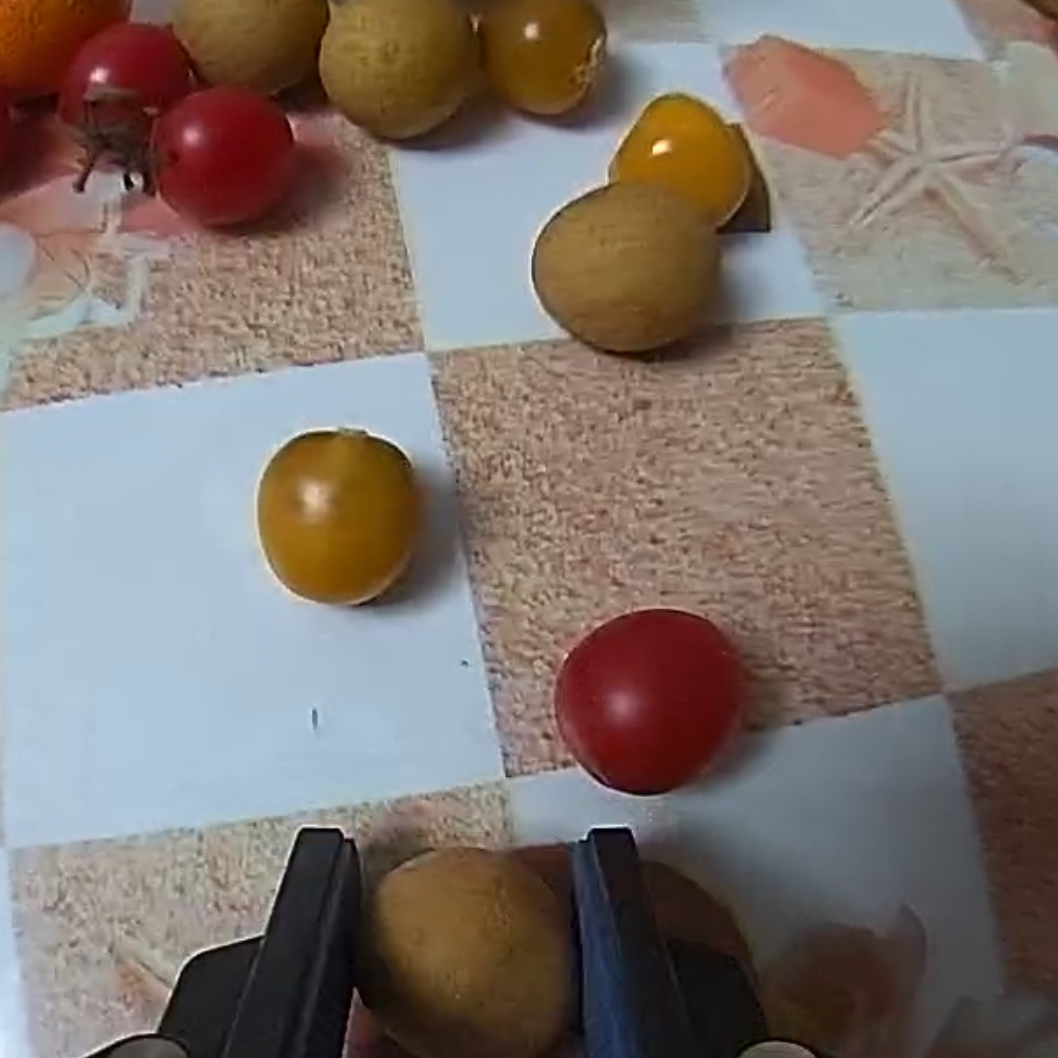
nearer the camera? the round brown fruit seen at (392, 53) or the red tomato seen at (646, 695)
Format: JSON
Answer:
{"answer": "red tomato"}
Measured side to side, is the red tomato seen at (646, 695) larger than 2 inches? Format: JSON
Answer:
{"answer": false}
